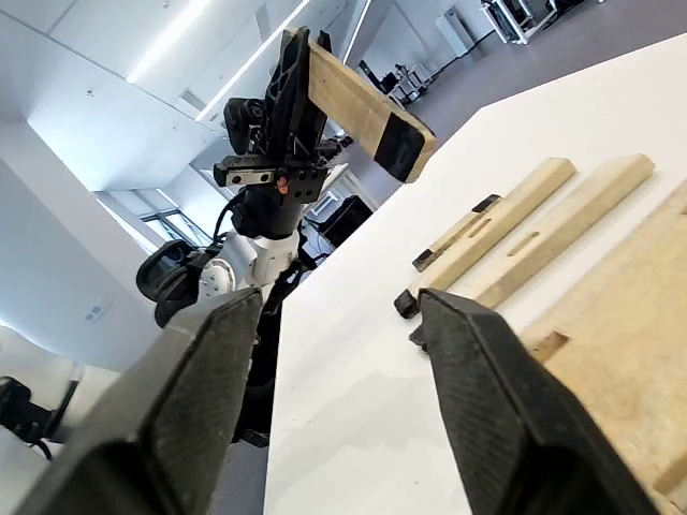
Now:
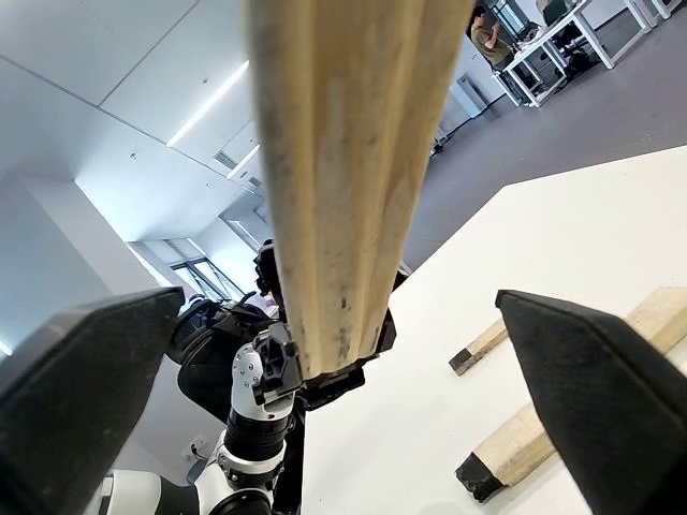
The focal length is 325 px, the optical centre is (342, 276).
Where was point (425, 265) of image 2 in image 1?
[399, 192]
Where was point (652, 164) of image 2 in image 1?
[619, 63]
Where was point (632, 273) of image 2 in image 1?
[587, 159]
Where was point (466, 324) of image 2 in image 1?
[432, 232]
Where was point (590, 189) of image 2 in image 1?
[560, 95]
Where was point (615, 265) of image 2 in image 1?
[573, 155]
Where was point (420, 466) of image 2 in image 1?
[380, 348]
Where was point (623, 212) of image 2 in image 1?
[586, 110]
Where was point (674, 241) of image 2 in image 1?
[629, 125]
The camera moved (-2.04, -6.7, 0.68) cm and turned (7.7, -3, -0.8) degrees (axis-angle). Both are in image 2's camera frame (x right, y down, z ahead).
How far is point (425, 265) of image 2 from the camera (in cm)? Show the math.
Match in image 1: (399, 192)
Lens distortion: small
Corrected for the turn = (399, 192) rotated by (-7.7, 3, 0.8) degrees = (416, 238)
Disparity in y = 238 - 265 = -27 px
Pixels from centre = 238 - 276 = -38 px
Depth = (focal length * move down - pixels from centre * move ahead) / disparity = (325 * (-6.7) - (-38) * 0.68) / (-27) = (-2177.5 - (-25.84)) / (-27) = -2151.66 / (-27) = 79.7 cm
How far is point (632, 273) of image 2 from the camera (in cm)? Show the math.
Match in image 1: (587, 159)
Lens distortion: small
Corrected for the turn = (587, 159) rotated by (-7.7, 3, 0.8) degrees = (606, 206)
Disparity in y = 206 - 273 = -67 px
Pixels from centre = 206 - 276 = -70 px
Depth = (focal length * move down - pixels from centre * move ahead) / disparity = (325 * (-6.7) - (-70) * 0.68) / (-67) = (-2177.5 - (-47.6)) / (-67) = -2129.9 / (-67) = 31.8 cm
